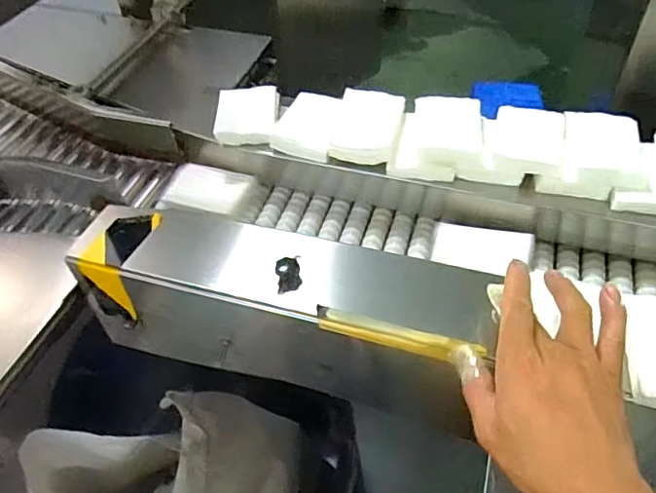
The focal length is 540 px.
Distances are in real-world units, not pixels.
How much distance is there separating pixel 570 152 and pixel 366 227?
23.8 cm

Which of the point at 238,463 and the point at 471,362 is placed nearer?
the point at 471,362

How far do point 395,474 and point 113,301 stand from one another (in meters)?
0.905

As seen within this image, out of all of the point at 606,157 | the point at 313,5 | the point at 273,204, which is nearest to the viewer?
the point at 606,157

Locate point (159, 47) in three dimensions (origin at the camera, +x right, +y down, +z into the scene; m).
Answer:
(-0.291, -0.343, 0.932)

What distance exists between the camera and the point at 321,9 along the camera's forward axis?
1.652 metres

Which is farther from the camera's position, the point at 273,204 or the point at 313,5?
the point at 313,5

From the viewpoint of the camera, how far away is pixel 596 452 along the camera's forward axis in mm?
315

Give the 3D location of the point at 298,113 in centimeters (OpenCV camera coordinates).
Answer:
(-3.6, -16.3, 66.2)

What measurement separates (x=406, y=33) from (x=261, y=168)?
2.071m

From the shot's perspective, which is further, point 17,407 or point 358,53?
point 358,53

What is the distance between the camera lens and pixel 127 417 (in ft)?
3.833

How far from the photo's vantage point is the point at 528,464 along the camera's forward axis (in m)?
0.330

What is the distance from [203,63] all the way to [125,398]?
71.1 centimetres

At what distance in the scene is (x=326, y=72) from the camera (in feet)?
5.774

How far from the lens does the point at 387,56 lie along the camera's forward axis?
2.470 m

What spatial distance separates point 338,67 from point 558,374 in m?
1.594

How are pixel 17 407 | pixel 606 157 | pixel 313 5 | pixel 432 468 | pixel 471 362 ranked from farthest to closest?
1. pixel 313 5
2. pixel 432 468
3. pixel 17 407
4. pixel 606 157
5. pixel 471 362

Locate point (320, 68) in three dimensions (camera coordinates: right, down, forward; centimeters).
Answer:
(-2.4, -57.3, 174.5)

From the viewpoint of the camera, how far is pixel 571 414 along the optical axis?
32.7cm

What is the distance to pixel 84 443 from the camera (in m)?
0.826

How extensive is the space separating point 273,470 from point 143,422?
48.5cm

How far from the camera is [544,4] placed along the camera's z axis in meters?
2.305
